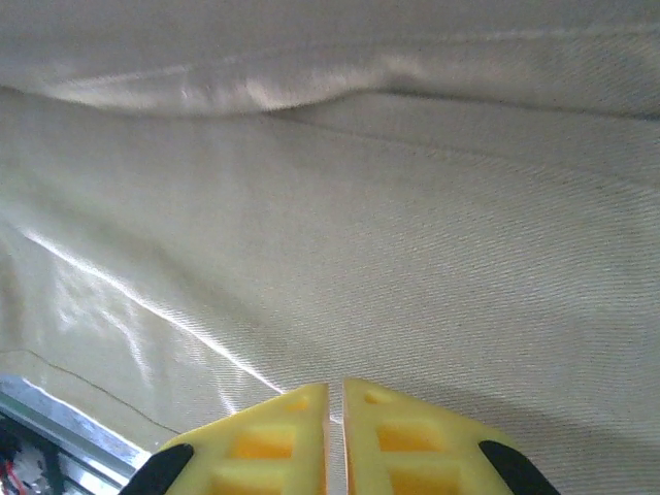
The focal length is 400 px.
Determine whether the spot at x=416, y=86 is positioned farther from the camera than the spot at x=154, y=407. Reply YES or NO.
NO
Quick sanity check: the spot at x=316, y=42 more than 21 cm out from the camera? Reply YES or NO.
NO
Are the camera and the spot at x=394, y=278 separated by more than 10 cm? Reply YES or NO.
YES
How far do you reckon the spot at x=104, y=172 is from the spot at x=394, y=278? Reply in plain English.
That's roughly 17.0 cm.
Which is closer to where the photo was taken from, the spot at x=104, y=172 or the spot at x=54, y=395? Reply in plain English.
The spot at x=104, y=172, by the look of it.
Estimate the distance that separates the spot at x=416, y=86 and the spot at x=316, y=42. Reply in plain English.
Somewhere around 4.1 cm.
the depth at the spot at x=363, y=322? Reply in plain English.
It's roughly 16.3 cm from the lens.
